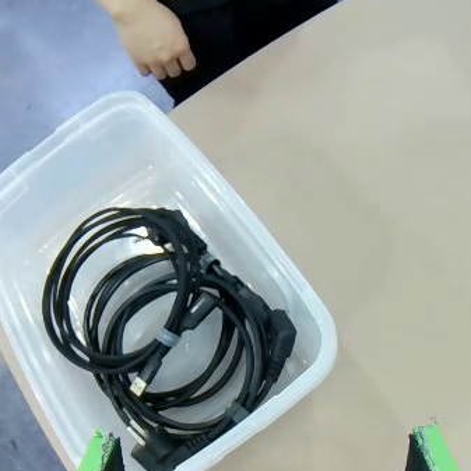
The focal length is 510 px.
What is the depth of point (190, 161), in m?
0.41
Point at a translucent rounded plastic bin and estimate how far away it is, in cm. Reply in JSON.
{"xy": [120, 154], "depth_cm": 49.0}
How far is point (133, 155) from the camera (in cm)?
49.9
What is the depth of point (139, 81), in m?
1.77
